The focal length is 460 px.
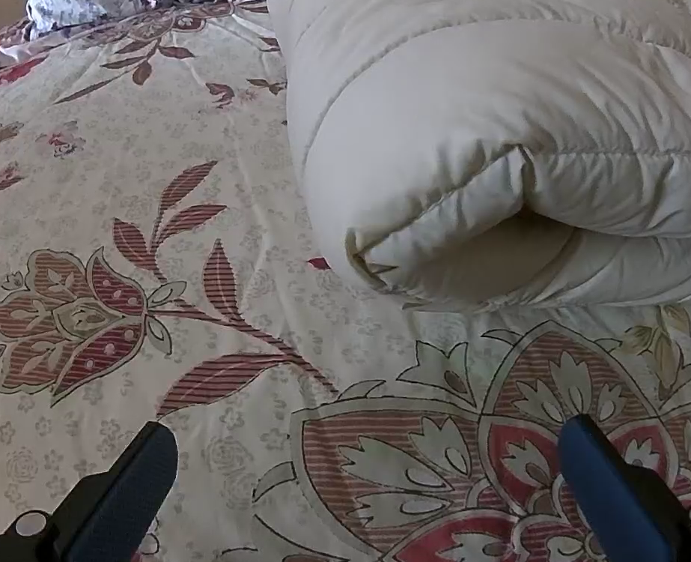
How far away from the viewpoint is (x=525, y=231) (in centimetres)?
12.1

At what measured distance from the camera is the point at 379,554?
111mm

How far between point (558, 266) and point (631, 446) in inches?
2.64

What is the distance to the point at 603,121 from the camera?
83 millimetres

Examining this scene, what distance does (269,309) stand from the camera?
0.525ft

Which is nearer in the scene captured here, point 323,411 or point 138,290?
point 323,411

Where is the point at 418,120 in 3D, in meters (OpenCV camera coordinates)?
(0.015, -0.033, 0.091)

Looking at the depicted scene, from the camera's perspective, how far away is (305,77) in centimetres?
13.2

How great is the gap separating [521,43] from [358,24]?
1.95 inches

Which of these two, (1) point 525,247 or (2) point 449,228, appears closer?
(2) point 449,228

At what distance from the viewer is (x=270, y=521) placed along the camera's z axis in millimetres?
116

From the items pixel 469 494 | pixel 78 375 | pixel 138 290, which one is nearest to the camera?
pixel 469 494

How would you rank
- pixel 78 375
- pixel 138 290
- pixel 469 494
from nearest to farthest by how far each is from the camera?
1. pixel 469 494
2. pixel 78 375
3. pixel 138 290

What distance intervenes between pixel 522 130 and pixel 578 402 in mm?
99

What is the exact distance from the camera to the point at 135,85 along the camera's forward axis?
0.26 m

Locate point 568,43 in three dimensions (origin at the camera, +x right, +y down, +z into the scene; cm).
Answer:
(5.3, -5.8, 9.2)

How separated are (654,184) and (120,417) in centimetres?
16.8

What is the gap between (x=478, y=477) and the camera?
0.12 metres

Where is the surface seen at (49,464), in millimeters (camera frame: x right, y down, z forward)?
(-99, 60, 121)

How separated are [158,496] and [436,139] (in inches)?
3.98

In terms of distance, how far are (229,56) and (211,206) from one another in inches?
5.86

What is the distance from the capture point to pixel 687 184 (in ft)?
0.30
